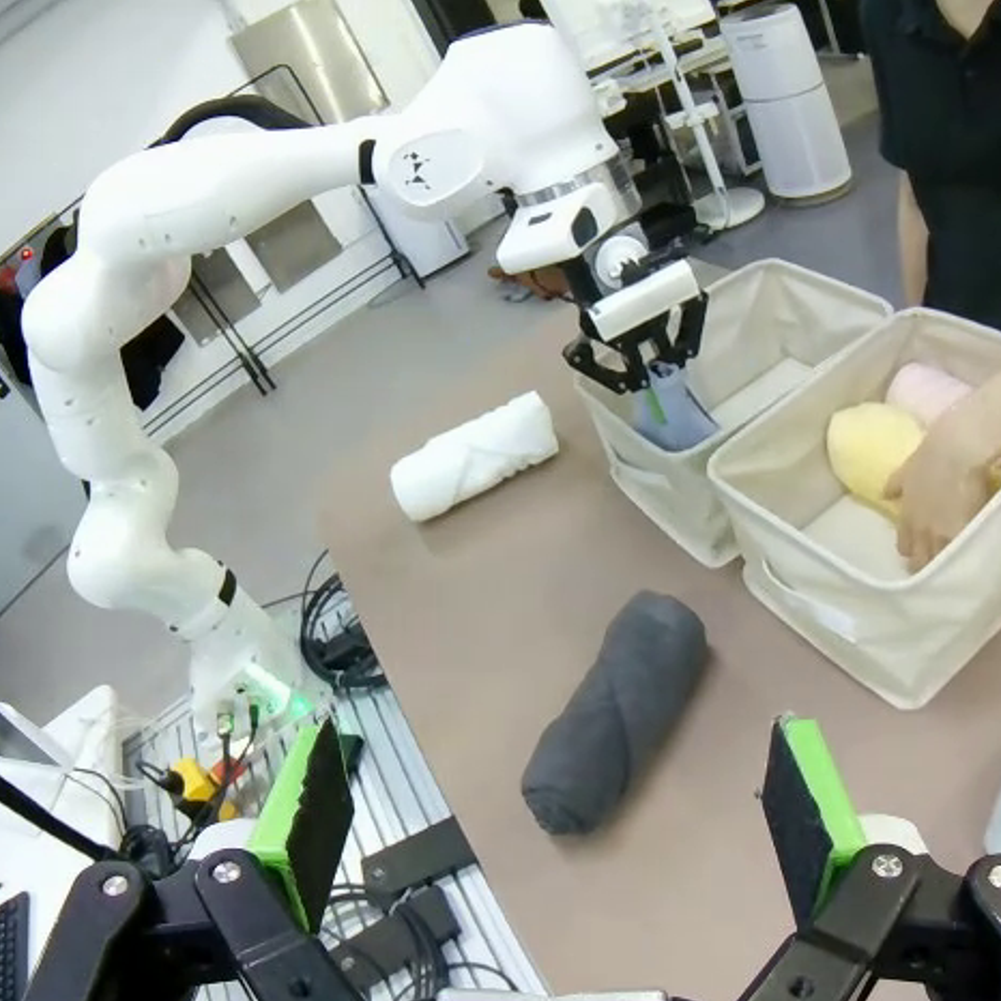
depth check: the white towel at x=477, y=454 vs the dark grey towel at x=615, y=714, which is farther
Answer in a sentence.
=> The white towel is further.
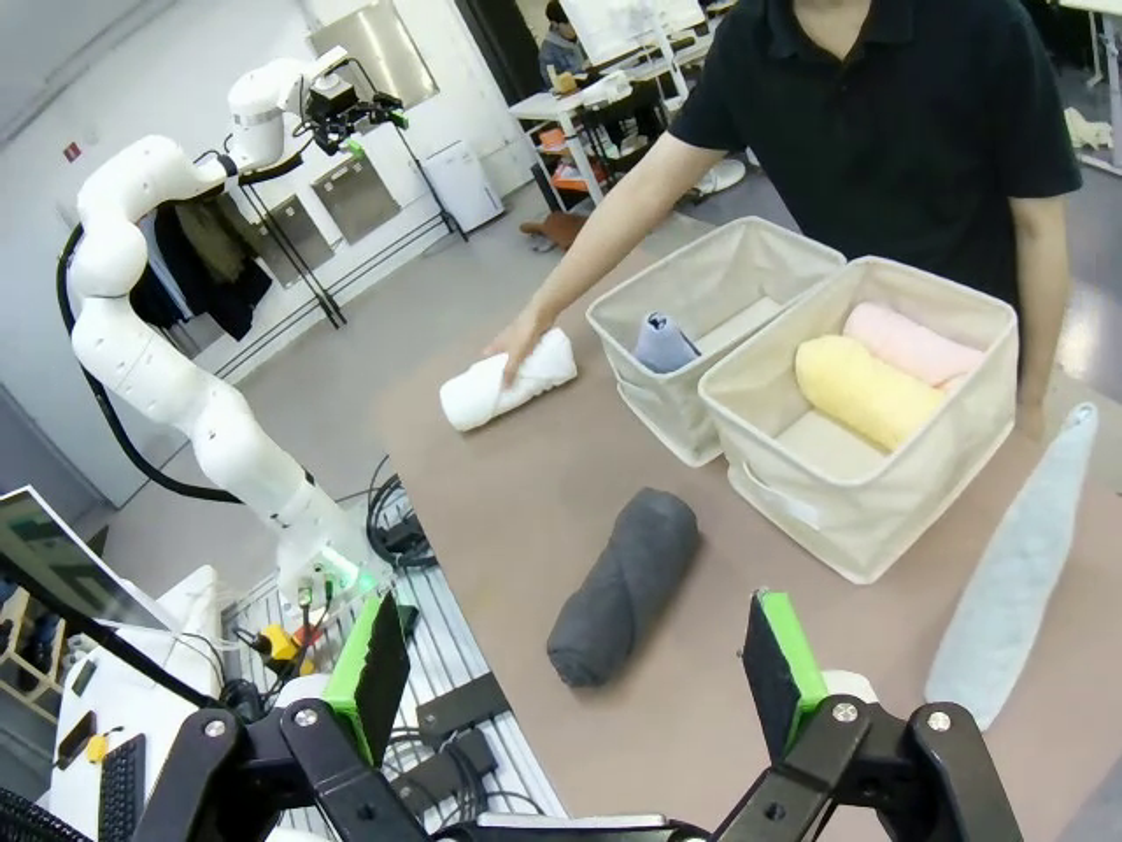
depth check: the dark grey rolled towel at x=623, y=585 vs the white rolled towel at x=474, y=399, which is farther
Answer in a sentence.
=> The white rolled towel is further.
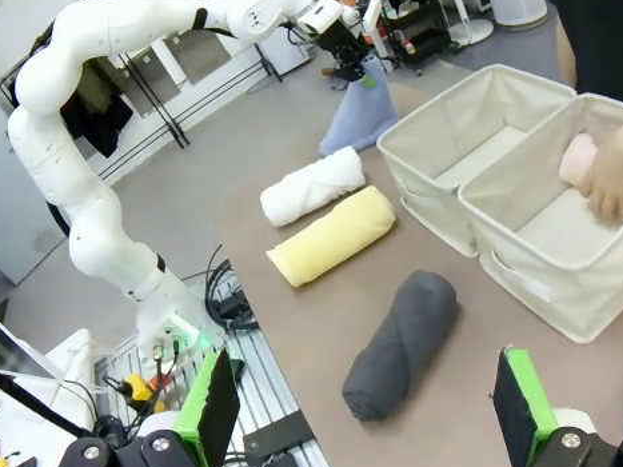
depth check: the lavender-blue triangular towel at x=362, y=119 vs the pink towel at x=580, y=156, which is farther
Answer in a sentence.
=> The lavender-blue triangular towel is further.
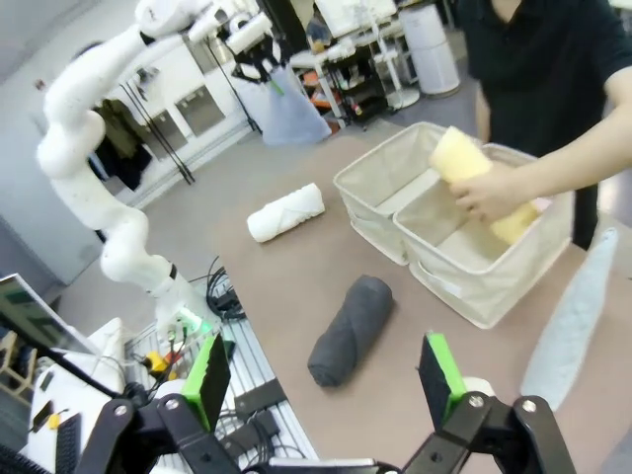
depth check: the dark grey roll vs the pale teal-grey triangle, which is farther
Answer in a sentence.
=> The dark grey roll is further.
